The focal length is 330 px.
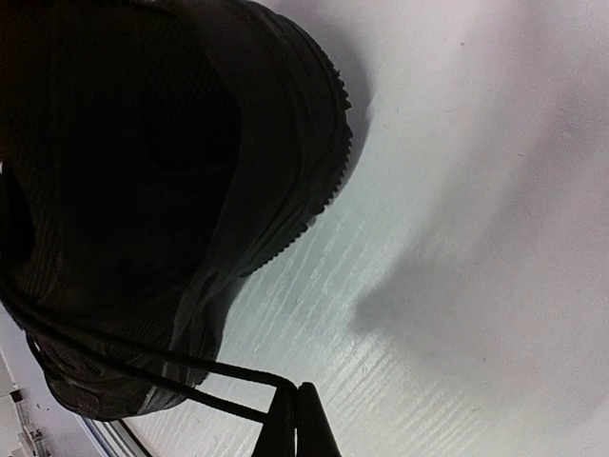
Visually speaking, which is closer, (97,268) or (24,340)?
(97,268)

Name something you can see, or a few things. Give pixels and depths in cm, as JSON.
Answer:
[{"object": "shoe", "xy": [143, 190], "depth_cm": 6.8}]

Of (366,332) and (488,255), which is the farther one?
(366,332)

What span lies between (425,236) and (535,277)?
0.138 ft

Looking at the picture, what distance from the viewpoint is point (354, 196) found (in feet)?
0.390

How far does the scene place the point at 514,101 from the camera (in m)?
0.088

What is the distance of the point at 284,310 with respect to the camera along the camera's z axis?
0.138 meters

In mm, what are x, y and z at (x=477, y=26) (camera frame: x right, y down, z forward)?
(64, -73, 90)

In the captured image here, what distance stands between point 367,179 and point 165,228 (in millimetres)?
72

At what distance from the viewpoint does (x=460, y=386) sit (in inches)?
4.07

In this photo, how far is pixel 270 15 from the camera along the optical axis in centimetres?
8.6

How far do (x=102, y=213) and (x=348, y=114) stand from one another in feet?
0.299

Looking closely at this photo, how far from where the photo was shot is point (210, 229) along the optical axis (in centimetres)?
8.8

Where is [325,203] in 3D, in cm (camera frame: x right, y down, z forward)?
(1.1, -1.0, 12.3)

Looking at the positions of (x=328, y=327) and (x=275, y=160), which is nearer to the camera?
(x=275, y=160)

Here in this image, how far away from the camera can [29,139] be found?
0.047 meters

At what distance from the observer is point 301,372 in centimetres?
13.7

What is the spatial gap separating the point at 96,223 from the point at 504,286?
0.395 ft
